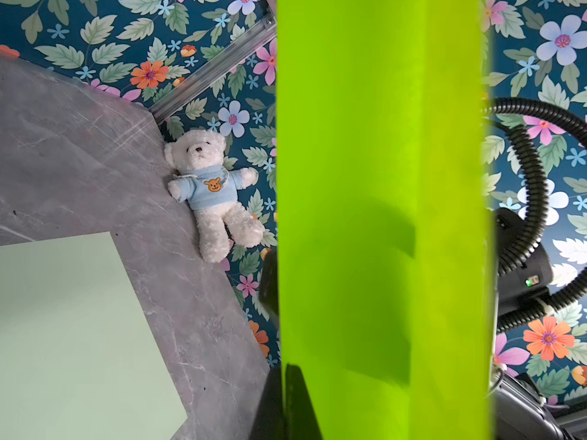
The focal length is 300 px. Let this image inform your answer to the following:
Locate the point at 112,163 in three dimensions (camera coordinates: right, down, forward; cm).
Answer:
(-34.7, -10.3, 56.1)

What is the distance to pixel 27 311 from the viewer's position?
1.110 feet

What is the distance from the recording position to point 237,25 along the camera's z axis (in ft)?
2.209

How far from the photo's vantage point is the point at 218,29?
66.2 cm

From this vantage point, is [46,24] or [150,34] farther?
[150,34]

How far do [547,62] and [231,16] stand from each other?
2.168 ft

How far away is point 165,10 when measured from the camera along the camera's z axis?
0.548m

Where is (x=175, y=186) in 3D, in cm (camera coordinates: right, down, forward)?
(-27.2, -7.2, 68.1)

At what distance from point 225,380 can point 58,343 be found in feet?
1.034

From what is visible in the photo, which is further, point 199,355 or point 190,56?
point 190,56

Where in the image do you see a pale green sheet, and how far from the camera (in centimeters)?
(53, 349), 34.6 centimeters

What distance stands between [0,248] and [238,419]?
463mm

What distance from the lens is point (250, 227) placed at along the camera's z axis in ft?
2.385

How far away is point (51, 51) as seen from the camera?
1.668ft

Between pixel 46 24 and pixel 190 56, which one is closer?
pixel 46 24

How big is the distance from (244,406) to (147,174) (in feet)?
1.621

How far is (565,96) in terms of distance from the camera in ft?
1.956

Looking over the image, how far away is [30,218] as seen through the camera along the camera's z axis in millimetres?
384
